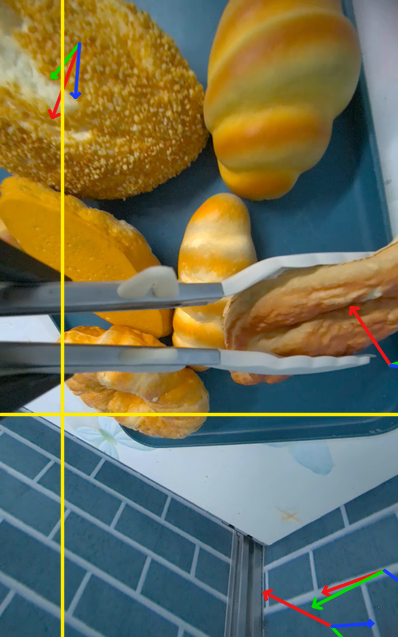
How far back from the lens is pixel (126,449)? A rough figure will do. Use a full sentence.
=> From where the picture was taken, pixel (126,449) is about 313 mm away.
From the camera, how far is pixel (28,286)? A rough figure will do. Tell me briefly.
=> The camera is separated from pixel (28,286) by 71 mm.
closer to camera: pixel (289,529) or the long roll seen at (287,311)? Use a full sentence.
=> Comparing pixel (289,529) and the long roll seen at (287,311), the smaller distance from the camera belongs to the long roll seen at (287,311).
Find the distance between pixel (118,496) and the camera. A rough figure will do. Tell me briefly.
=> The camera sees pixel (118,496) at a depth of 362 mm.
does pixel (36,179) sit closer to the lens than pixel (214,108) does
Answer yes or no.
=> no
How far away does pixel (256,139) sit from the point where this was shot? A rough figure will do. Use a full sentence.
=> Relative to the camera, pixel (256,139) sits at a depth of 111 mm.
